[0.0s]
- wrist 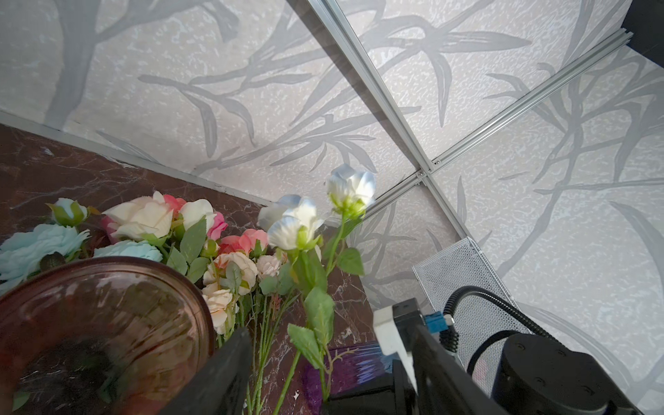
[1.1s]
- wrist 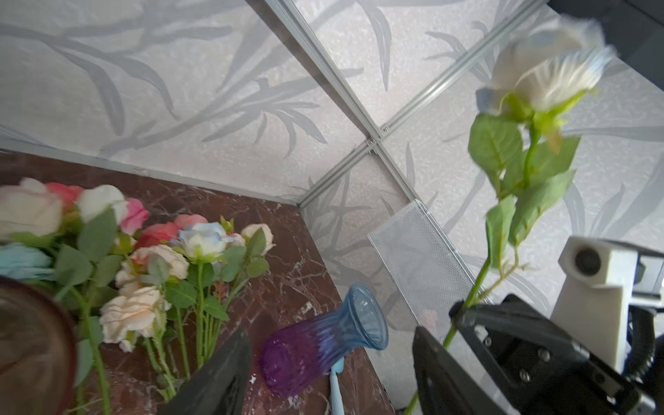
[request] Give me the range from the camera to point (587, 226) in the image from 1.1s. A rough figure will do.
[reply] around 58 centimetres
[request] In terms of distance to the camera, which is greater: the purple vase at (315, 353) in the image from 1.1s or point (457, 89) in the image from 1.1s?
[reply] point (457, 89) in the image from 1.1s
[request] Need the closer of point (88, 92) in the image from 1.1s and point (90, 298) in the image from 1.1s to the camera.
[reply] point (90, 298) in the image from 1.1s
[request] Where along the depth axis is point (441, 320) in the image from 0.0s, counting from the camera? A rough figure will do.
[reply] around 21 centimetres
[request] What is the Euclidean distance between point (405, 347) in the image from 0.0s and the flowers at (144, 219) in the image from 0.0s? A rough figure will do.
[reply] around 32 centimetres
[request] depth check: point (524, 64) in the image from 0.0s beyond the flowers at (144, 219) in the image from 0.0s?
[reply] yep
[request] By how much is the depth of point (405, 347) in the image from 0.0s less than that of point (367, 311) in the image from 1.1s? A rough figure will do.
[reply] 21 centimetres
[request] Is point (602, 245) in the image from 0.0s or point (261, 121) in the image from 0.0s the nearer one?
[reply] point (261, 121) in the image from 0.0s
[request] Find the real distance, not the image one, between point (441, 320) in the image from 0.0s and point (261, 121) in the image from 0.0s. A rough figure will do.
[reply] around 44 centimetres
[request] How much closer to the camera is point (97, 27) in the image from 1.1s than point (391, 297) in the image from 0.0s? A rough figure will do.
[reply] 53 centimetres
